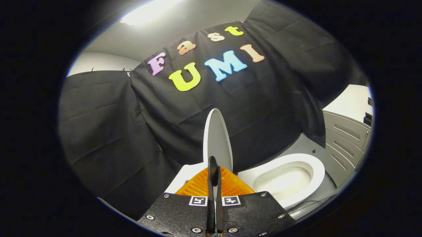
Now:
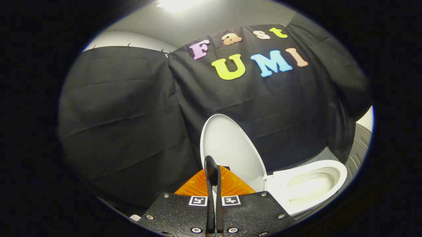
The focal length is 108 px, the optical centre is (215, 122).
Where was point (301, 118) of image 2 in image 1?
[265, 114]
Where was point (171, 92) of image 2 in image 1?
[137, 112]
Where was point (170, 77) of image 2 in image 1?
[134, 97]
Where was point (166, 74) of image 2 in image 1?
[130, 94]
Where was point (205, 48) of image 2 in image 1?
[162, 61]
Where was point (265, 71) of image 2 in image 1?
[220, 74]
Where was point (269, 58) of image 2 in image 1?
[222, 60]
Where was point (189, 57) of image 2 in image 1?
[148, 73]
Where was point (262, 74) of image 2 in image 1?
[217, 78]
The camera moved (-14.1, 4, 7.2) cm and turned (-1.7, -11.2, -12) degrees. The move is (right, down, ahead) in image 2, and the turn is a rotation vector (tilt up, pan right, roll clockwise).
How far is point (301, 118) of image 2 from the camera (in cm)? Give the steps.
Same point in image 1: (265, 114)
Lens distortion: too large to triangulate
Depth ≈ 80.8 cm
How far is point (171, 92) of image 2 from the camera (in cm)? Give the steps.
Same point in image 1: (137, 112)
Lens distortion: too large to triangulate
Depth ≈ 102.5 cm
